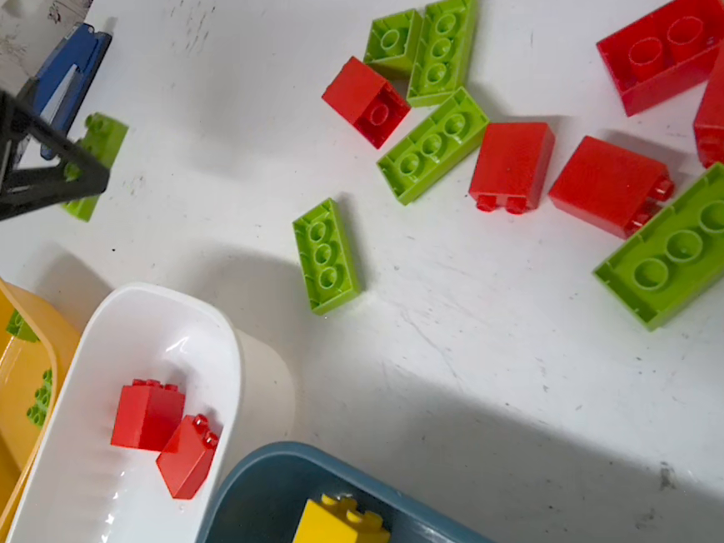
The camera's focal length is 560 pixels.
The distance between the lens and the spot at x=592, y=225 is 0.278 meters.
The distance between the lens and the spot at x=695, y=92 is 0.272 meters.
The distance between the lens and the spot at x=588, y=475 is 0.249 meters.
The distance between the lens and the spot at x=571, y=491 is 0.250 meters.
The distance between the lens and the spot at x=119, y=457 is 0.393 meters.
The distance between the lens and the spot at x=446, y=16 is 0.348 meters.
